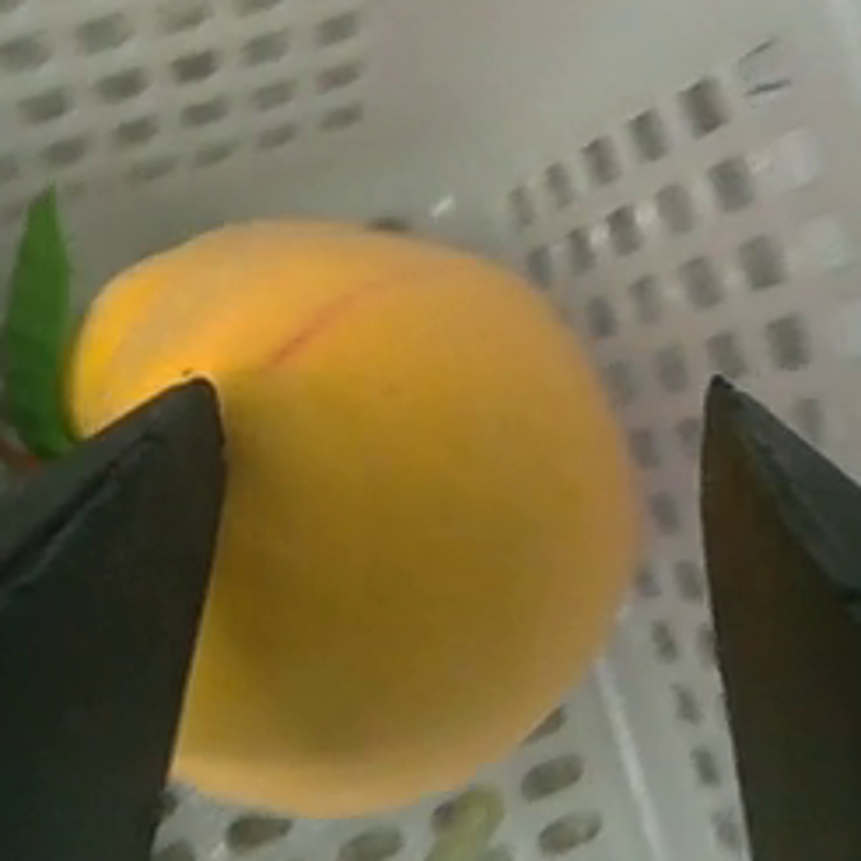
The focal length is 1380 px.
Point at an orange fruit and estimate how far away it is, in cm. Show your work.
Location: (432, 502)
Opposite edges: (288, 221), (452, 789)
Size in pixels = sqrt((452 - 288)**2 + (789 - 221)**2) = 591 px
Actual size ~ 6.9 cm
Distance = focal length * actual size / size in pixels = 1380 * 6.9 / 591 = 16.1 cm
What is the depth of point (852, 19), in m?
0.142
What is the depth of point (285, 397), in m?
0.147
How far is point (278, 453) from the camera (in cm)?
14.6
